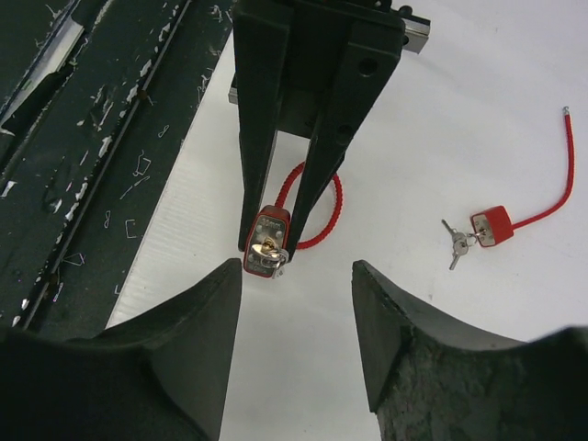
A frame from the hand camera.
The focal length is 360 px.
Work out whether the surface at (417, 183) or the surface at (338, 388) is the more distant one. The surface at (417, 183).
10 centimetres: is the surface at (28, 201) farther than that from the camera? Yes.
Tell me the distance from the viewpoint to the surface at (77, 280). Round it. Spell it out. Twenty-three centimetres.
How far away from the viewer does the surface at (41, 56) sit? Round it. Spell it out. Twenty-four centimetres.
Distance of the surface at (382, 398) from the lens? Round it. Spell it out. Nine centimetres.
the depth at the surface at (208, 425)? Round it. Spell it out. Ten centimetres.
